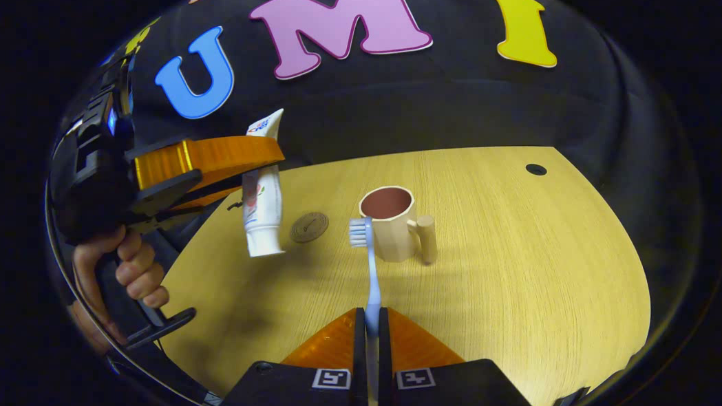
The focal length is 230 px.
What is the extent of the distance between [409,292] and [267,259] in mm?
291

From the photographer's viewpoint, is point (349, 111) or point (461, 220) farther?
point (349, 111)

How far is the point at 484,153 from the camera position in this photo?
51.2 centimetres

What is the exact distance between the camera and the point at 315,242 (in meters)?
0.412

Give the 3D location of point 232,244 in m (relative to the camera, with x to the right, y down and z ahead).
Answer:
(-0.326, 0.114, 0.485)

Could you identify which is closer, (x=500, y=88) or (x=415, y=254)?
(x=415, y=254)

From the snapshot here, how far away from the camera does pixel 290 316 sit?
0.283m

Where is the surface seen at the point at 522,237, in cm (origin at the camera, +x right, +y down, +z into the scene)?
(25.2, 5.6, 27.6)

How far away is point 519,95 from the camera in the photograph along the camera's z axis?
0.370m

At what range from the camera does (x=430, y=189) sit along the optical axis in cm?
44.8

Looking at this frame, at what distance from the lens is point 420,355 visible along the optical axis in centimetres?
7.5

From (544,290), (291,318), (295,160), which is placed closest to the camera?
(544,290)

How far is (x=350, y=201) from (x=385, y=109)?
266mm

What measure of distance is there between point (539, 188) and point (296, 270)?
1.671ft

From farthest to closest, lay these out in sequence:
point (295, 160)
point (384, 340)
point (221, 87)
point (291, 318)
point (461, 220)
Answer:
point (295, 160), point (221, 87), point (461, 220), point (291, 318), point (384, 340)

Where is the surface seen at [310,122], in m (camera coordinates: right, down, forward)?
(-0.135, -0.245, 0.550)

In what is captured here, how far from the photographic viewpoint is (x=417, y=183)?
0.479 metres

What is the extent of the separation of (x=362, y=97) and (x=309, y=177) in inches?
12.50

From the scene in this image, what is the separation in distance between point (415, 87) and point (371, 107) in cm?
12.2

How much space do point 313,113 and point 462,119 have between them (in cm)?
37.8

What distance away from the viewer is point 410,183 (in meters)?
0.487

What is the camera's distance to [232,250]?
467 millimetres

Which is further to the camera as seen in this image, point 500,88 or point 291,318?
point 500,88
